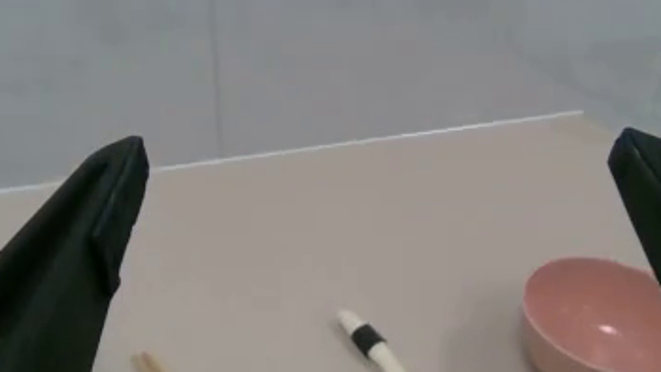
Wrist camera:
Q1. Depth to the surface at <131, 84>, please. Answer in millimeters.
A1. 794

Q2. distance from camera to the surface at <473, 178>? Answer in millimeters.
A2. 860

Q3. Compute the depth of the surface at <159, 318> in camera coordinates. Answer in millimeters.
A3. 595

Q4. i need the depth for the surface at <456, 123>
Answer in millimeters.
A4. 1003

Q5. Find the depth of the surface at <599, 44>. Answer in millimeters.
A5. 1034

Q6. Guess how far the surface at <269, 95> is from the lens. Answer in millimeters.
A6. 866

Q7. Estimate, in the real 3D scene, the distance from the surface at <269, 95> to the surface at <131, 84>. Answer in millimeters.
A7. 182

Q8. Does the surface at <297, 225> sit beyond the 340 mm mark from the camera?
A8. Yes

